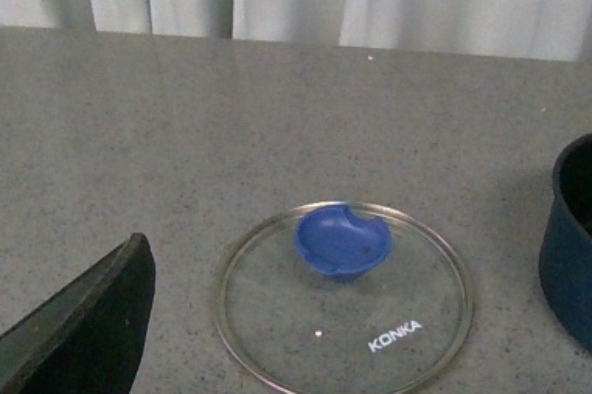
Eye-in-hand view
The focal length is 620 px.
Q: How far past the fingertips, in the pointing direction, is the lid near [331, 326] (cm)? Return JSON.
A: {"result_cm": 19.7}
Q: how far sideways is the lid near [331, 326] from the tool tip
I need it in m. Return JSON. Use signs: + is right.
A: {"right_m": -0.013}
